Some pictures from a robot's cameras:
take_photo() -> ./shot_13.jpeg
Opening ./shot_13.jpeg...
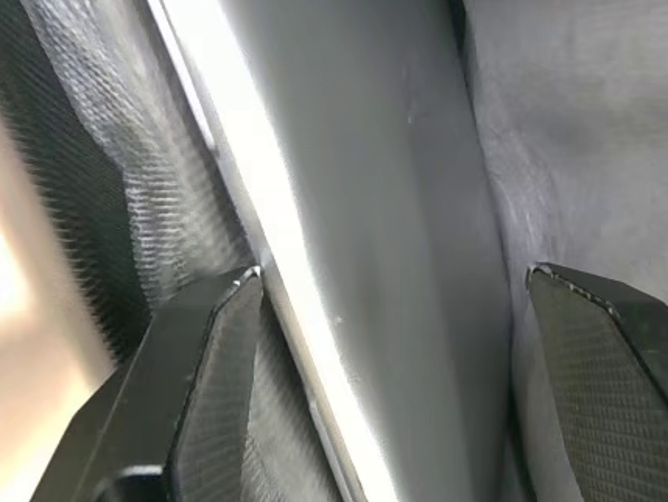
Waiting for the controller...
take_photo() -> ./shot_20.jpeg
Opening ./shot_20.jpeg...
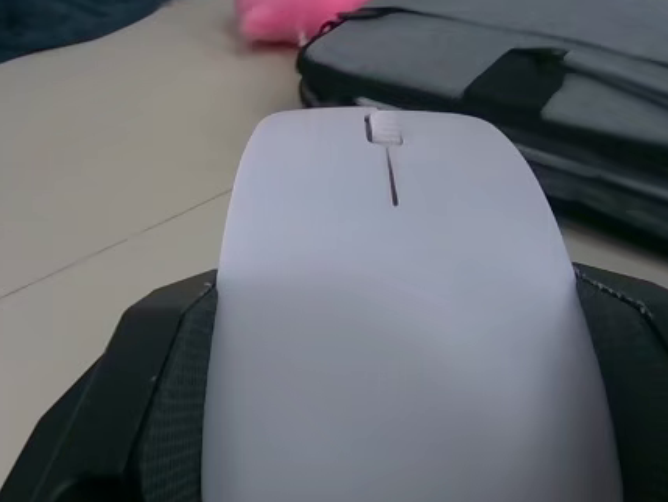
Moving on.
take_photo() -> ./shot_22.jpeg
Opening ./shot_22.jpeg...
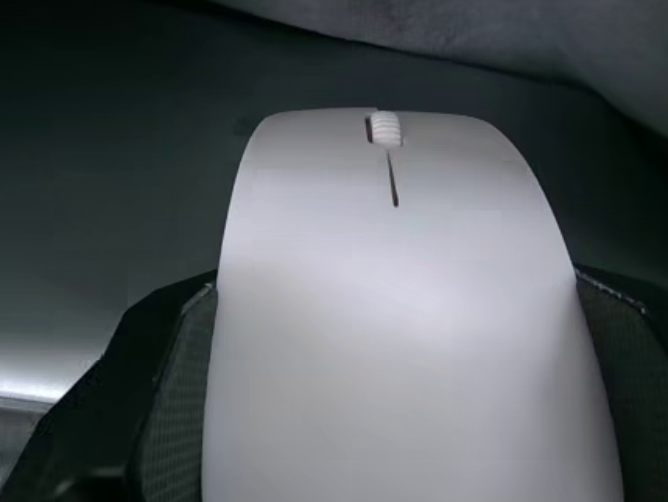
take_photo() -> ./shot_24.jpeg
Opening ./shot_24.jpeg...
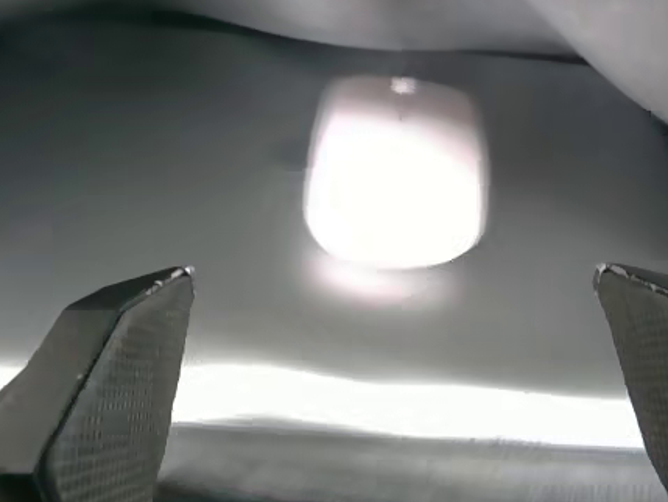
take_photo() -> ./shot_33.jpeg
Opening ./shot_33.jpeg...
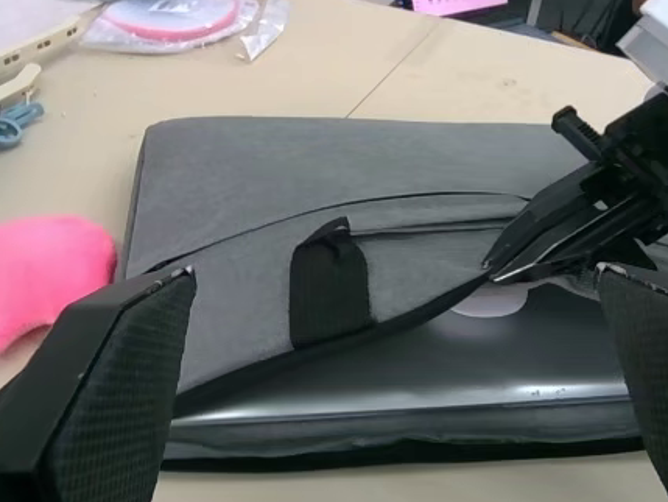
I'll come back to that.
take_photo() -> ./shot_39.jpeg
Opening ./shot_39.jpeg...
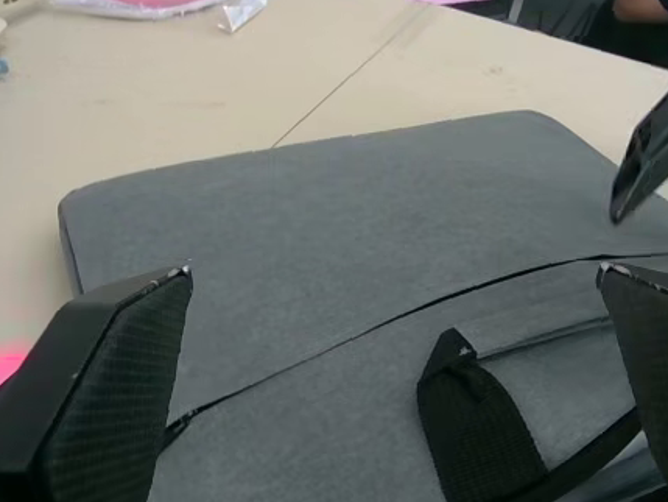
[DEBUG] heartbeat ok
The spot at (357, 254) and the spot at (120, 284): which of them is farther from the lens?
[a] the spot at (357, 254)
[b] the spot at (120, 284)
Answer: [a] the spot at (357, 254)
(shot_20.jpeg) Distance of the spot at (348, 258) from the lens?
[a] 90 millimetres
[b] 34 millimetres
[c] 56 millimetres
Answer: [a] 90 millimetres
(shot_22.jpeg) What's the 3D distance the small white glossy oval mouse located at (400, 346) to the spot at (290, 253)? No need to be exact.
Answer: 22 millimetres
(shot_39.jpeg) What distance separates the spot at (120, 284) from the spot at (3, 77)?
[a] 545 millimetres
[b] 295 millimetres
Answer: [a] 545 millimetres
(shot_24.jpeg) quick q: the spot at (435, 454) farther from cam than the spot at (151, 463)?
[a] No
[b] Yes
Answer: [b] Yes
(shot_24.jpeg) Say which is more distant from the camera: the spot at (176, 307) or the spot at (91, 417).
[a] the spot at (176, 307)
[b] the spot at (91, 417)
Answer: [a] the spot at (176, 307)
